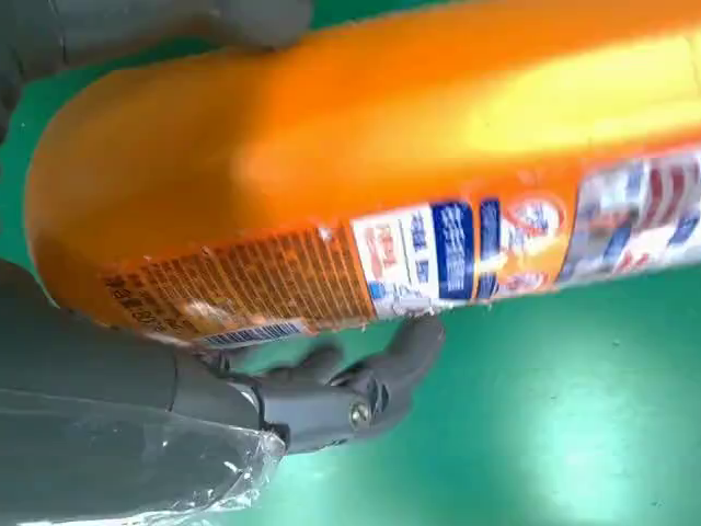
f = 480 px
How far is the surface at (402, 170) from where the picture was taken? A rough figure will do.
4 inches, roughly.

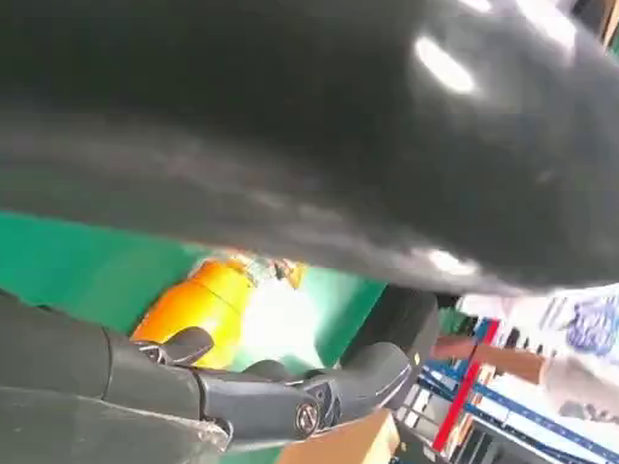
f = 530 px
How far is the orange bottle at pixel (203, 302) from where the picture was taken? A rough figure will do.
16 inches, roughly.

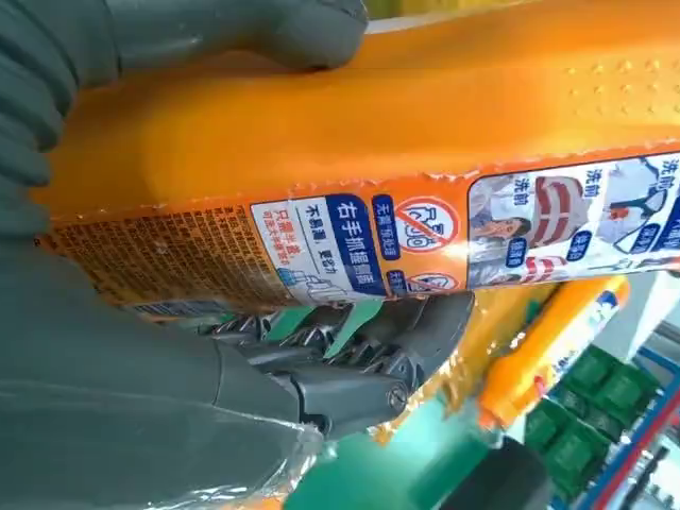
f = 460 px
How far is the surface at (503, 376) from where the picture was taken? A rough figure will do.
23 inches, roughly.

